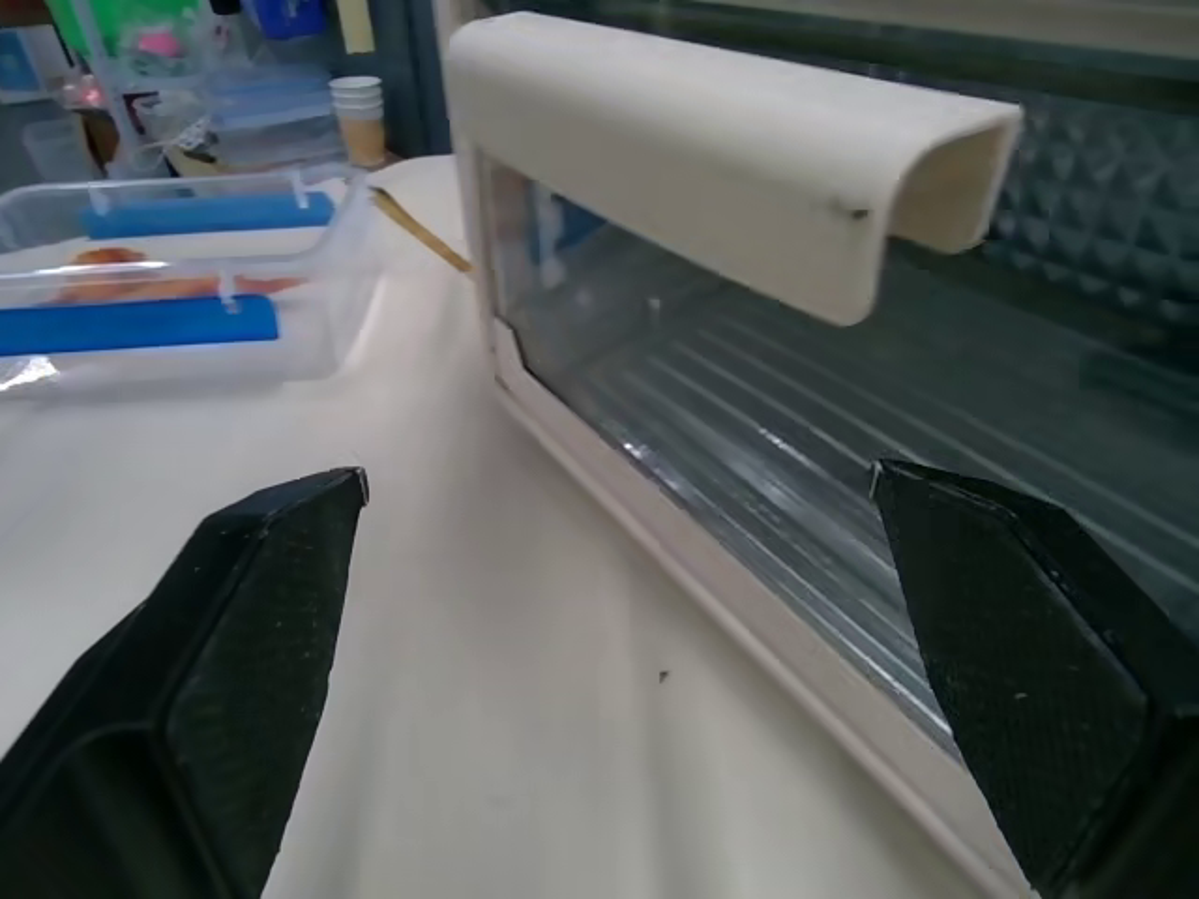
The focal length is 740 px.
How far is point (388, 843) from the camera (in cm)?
18.9
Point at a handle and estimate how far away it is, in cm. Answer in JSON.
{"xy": [731, 148], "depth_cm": 11.8}
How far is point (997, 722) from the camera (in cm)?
7.2
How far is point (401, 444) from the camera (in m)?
0.32
